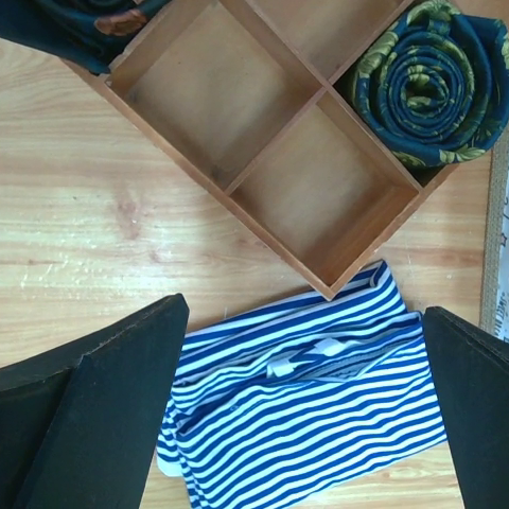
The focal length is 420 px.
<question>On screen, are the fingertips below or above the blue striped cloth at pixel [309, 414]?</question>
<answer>above</answer>
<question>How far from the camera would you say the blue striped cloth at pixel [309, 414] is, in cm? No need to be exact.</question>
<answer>31</answer>
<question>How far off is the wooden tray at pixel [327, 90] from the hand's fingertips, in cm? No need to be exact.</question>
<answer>14</answer>
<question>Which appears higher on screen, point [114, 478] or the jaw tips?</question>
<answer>the jaw tips</answer>
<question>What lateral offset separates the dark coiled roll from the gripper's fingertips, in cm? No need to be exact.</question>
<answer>right 7</answer>
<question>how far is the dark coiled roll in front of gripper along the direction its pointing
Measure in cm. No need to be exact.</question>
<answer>15</answer>
